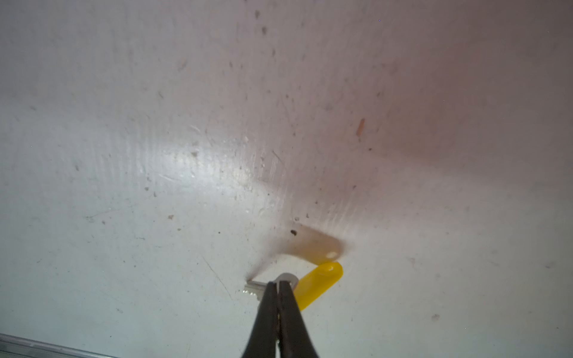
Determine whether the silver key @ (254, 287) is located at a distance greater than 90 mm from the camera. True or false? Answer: true
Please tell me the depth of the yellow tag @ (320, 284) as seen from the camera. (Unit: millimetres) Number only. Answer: 120
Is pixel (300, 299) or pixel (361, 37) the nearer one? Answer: pixel (361, 37)
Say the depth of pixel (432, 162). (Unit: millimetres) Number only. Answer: 93
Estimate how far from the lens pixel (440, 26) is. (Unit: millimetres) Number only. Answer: 70
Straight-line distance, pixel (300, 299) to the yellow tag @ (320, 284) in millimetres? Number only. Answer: 15
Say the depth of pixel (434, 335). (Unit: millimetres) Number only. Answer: 157
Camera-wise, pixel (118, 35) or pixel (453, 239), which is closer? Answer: pixel (118, 35)
